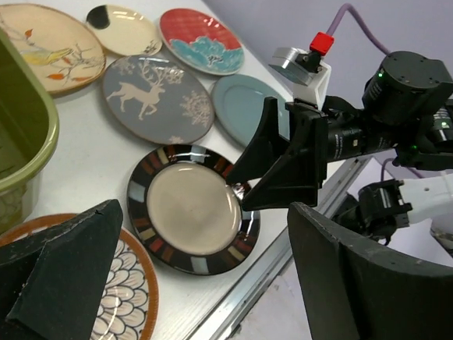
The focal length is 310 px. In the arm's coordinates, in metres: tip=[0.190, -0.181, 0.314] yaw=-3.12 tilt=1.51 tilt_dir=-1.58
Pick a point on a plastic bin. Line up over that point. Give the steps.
Plastic bin: pixel (14, 118)
Where the gripper would land: (103, 315)
Offset right in the image ≈ -0.160 m
Offset up in the image ≈ 0.194 m
Image right, in the arm's axes = (cos(yaw), sin(yaw)) = (cos(-3.12), sin(-3.12)) = (-1.000, -0.022)
Image up, in the arm's axes = (-sin(yaw), cos(yaw)) = (0.022, -1.000)
Move = offset right · image right + offset up · image up = -0.160 · (-1.000, -0.022) + 0.194 · (0.022, -1.000) = (0.164, -0.190) m
New position = tip + move = (0.190, -0.181) + (0.164, -0.190) = (0.354, -0.371) m
Distance to move = √(0.164² + (-0.190)²) = 0.251 m
Lined up before moving (within 0.02 m)? 0.251 ≥ 0.02, so no
